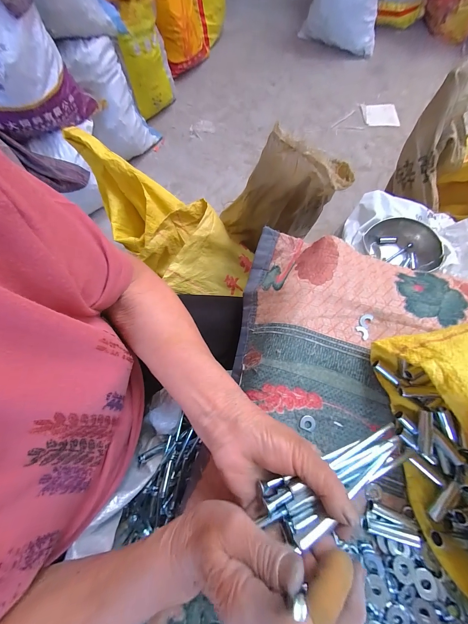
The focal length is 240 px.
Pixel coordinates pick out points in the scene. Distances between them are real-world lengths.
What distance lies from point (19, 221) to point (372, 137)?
1352mm

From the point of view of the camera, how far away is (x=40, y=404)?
0.182 metres

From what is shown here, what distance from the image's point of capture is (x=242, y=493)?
0.218 meters

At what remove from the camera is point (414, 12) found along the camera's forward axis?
3.600 feet

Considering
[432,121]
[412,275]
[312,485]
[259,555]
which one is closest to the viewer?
[259,555]

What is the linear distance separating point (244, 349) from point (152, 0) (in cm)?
112.2

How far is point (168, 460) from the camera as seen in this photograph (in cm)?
39.3

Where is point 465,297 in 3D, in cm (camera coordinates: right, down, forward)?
(30.4, -2.0, 31.2)

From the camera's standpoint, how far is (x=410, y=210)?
21.77 inches

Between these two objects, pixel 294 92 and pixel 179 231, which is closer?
pixel 179 231

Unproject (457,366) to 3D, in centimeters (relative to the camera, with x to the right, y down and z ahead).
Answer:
(19.5, 4.7, 21.0)

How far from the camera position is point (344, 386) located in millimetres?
287

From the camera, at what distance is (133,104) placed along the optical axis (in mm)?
880

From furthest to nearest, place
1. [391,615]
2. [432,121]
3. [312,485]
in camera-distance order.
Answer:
[432,121], [391,615], [312,485]

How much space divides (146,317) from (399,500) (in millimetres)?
326

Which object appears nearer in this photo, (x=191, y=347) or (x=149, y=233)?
(x=191, y=347)

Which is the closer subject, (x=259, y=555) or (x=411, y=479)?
(x=259, y=555)

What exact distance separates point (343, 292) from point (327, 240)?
93 millimetres

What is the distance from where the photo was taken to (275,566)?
0.161 meters

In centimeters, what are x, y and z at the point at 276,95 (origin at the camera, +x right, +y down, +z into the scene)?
(20.5, -103.5, 111.0)

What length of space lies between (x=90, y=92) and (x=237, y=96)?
0.690 meters

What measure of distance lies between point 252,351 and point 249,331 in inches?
1.35

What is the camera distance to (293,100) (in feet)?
3.629
